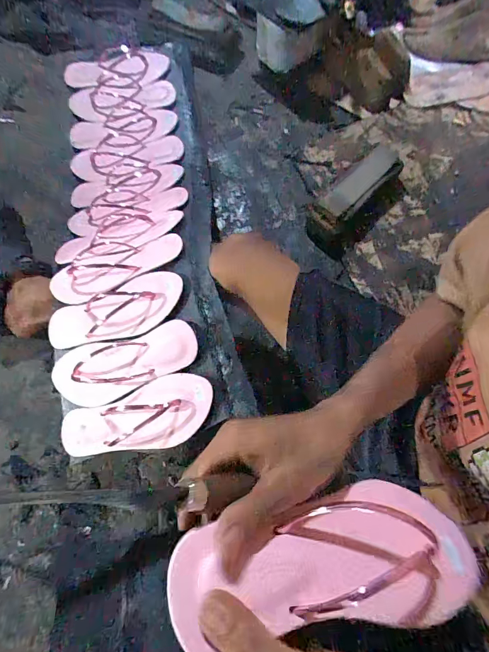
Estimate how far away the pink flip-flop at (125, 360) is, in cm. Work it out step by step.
Edge pixels: (54, 387), (197, 346)
Actual size ≈ 22.3 cm
Apparent size = √((197 - 54)² + (387 - 346)²) = 149 px
Focal length ≈ 360 px
Distance = focal length · actual size / apparent size = 360 · 22.3 / 149 = 53.9 cm
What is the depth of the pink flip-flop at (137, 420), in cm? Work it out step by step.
Edge pixels: (64, 449), (213, 394)
Actual size ≈ 22.9 cm
Apparent size = √((213 - 64)² + (449 - 394)²) = 159 px
Distance = focal length · actual size / apparent size = 360 · 22.9 / 159 = 51.8 cm
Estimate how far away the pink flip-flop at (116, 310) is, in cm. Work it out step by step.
Edge pixels: (49, 340), (183, 286)
Actual size ≈ 22.5 cm
Apparent size = √((183 - 49)² + (340 - 286)²) = 144 px
Distance = focal length · actual size / apparent size = 360 · 22.5 / 144 = 56.2 cm
